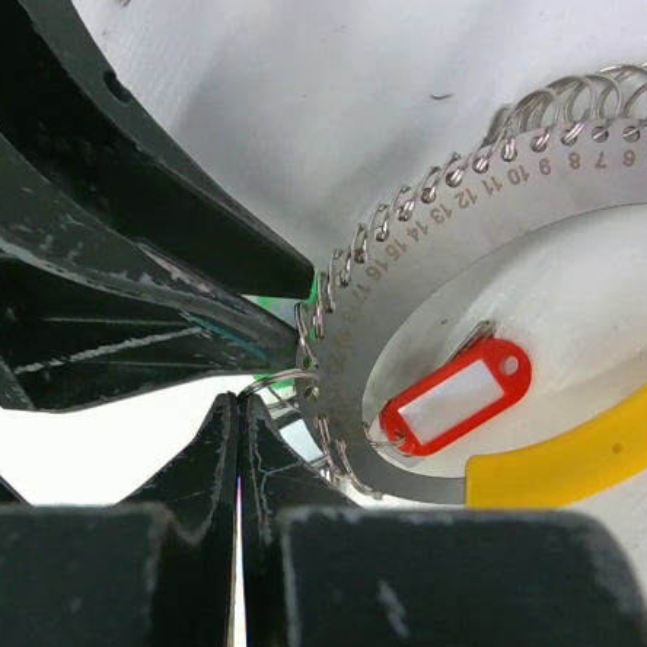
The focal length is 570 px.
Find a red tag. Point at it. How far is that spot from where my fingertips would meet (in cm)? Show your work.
Where the fingertips would meet: pixel (240, 404), depth: about 14.9 cm
Red tag: pixel (488, 375), depth: about 17.4 cm
Ahead = object depth - fingertip depth = 17.4 - 14.9 = 2.5 cm
Right of the fingertips: about 7.6 cm
Down from the fingertips: about -0.6 cm
Distance = sqrt(ahead^2 + right^2 + down^2) = sqrt(2.5^2 + 7.6^2 + (-0.6)^2) = 8.0 cm
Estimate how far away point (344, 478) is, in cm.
15.4
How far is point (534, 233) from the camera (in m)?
0.17
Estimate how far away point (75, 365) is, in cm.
16.1
